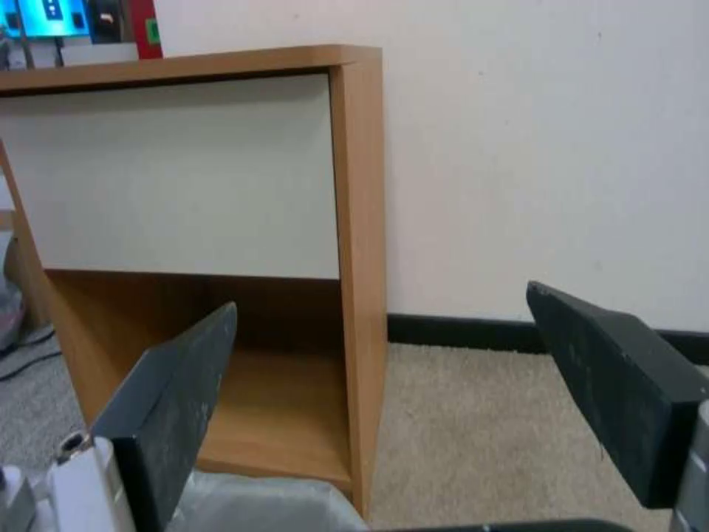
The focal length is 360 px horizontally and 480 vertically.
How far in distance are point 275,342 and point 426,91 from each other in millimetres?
455

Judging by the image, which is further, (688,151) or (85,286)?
(688,151)

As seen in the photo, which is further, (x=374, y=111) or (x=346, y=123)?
(x=374, y=111)

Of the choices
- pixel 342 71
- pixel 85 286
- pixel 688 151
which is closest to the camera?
pixel 342 71

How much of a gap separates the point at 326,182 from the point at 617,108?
0.562 m

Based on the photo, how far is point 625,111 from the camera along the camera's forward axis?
1.999 ft

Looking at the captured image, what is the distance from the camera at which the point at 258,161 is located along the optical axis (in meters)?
0.360

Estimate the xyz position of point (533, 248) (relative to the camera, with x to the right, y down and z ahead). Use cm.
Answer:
(35.7, -2.7, 70.8)

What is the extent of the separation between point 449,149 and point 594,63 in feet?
0.834

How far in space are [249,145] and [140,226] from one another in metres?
0.159

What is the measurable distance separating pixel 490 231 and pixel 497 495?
359 millimetres

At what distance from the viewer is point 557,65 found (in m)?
0.604

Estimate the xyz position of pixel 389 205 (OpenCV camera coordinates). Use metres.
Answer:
(0.072, -0.092, 0.719)

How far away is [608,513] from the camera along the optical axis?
1.667 feet

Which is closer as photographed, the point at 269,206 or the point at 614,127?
the point at 269,206

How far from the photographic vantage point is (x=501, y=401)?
681mm

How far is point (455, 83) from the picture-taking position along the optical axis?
2.082 feet

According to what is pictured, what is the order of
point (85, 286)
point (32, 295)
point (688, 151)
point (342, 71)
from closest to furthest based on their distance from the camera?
point (342, 71), point (85, 286), point (688, 151), point (32, 295)

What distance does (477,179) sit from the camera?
681 millimetres

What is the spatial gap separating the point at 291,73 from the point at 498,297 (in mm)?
590

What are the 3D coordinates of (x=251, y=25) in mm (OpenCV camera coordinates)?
(-185, -330, 653)

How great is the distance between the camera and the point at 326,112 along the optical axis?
332mm

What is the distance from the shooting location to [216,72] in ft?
1.022
